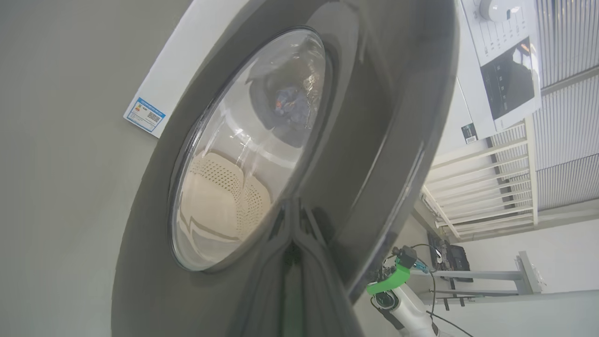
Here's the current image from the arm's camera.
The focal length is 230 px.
1. Under 21 centimeters from the camera, the point at (113, 186)?
No.
2. The point at (532, 88) — depth? Answer in a sentence.
Along the camera's viewing axis, the point at (532, 88) is 42.5 centimeters out.
3. Please tell me the depth of the point at (54, 244) as seen from the camera. Answer in a sentence.
The depth at the point at (54, 244) is 42.6 centimeters.
4. How far is the point at (64, 148) from where the picture was taken? Answer in a sentence.
The depth at the point at (64, 148) is 49.1 centimeters.
5. Could you estimate how far the point at (91, 106) is from the camera? Answer in a sentence.
From the look of it, the point at (91, 106) is 55.6 centimeters from the camera.
6. Is the point at (485, 124) at less than 100 centimeters from the camera?
Yes.
7. how far is it the point at (113, 186) to the point at (54, 244)
Reply in plain English.
Straight-line distance, the point at (113, 186) to the point at (54, 244): 15.5 centimeters.
8. In this picture, how far from the camera is the point at (505, 91)? Answer in a sentence.
The point at (505, 91) is at a depth of 42.7 centimeters.
